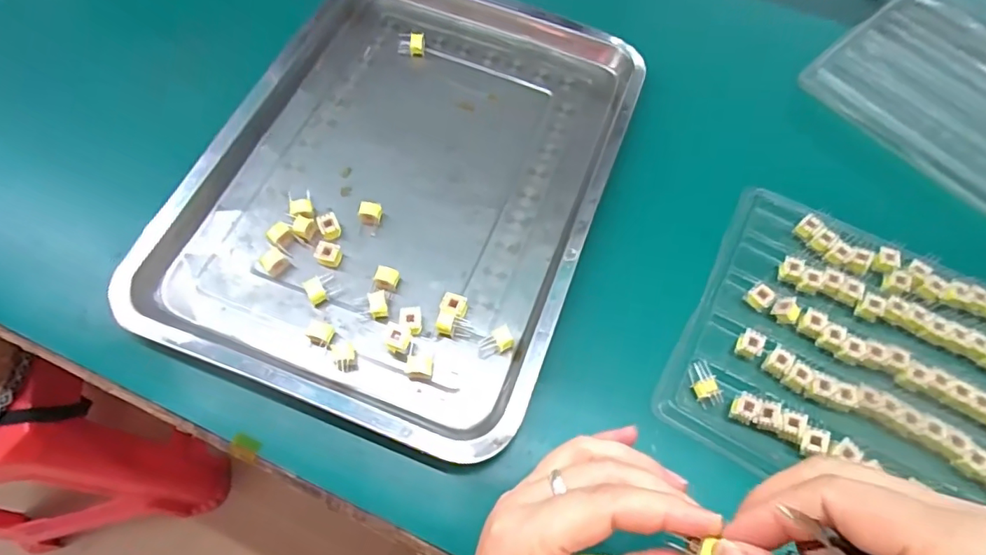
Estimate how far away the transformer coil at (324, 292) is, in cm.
36.6
